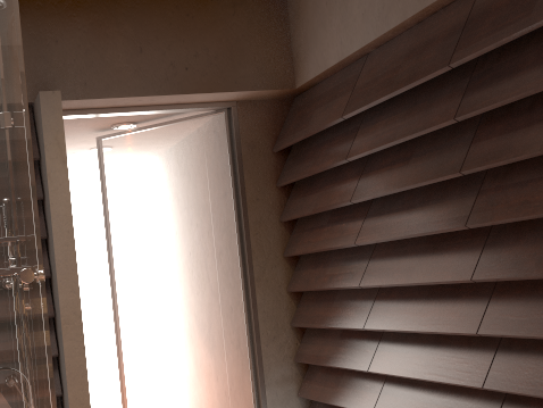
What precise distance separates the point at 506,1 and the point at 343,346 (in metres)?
2.02

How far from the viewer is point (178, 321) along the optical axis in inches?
222

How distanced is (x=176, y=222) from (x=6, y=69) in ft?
9.21

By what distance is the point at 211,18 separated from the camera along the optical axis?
521cm

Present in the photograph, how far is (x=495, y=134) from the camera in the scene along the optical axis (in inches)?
138

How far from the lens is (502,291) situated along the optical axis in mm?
3555

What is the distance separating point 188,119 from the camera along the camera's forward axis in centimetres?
562

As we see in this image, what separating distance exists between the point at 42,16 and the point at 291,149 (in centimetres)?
151

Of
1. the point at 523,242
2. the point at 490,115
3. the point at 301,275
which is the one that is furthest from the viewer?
the point at 301,275

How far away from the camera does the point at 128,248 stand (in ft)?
19.2

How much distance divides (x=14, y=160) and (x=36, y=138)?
6.81 ft

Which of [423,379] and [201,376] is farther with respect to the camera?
[201,376]

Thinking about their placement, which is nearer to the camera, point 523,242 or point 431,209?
point 523,242

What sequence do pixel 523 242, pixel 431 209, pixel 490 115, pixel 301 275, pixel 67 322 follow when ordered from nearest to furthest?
pixel 523 242, pixel 490 115, pixel 431 209, pixel 67 322, pixel 301 275

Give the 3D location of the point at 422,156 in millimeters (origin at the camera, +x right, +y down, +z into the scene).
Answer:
(585, -184, 4015)

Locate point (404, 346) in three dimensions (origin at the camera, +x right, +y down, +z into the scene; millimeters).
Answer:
(559, 599, 4270)

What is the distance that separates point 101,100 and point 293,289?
1402 millimetres

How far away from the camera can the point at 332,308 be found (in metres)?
4.97

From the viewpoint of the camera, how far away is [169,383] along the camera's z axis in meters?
5.68

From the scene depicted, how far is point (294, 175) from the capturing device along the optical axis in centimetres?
522

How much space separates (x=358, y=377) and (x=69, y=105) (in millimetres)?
1966

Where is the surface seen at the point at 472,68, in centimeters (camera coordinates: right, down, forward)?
(71, -48, 370)

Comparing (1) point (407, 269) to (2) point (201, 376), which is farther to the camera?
(2) point (201, 376)
